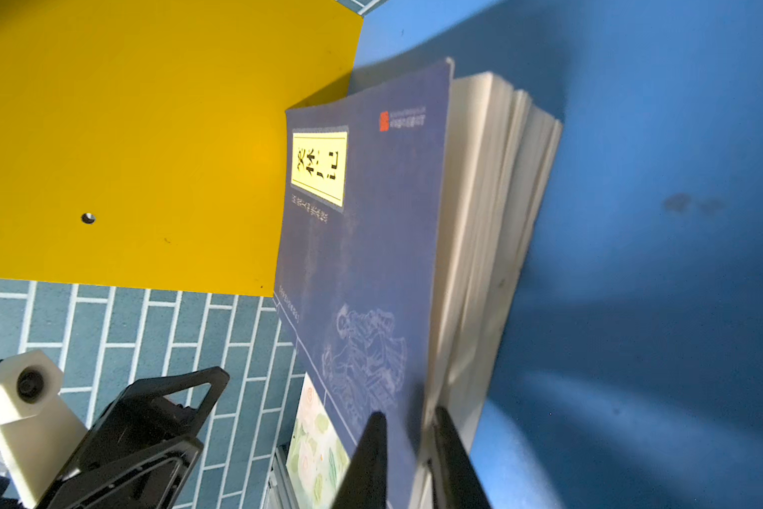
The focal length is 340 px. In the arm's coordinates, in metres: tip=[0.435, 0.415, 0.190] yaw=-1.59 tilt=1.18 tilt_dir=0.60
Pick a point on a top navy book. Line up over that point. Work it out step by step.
Top navy book: at (367, 232)
Spot straight below the gripper: (402, 426)
Error right in the picture ≈ -0.010 m
Error up in the picture ≈ 0.057 m
Picture right, in the arm's axes = (cos(yaw), sin(yaw)) = (cos(-1.59), sin(-1.59)) = (-0.019, -1.000)
Picture up, in the arm's axes = (-sin(yaw), cos(yaw)) = (1.000, -0.019)
Move = error right · picture right + error up · picture up = -0.010 · (-0.019, -1.000) + 0.057 · (1.000, -0.019) = (0.057, 0.009) m
Target = tip + move = (0.435, 0.415) + (0.057, 0.009) = (0.492, 0.424) m
Length of the move = √(0.057² + 0.009²) = 0.058 m
Lined up before moving (within 0.02 m)? 0.058 ≥ 0.02, so no
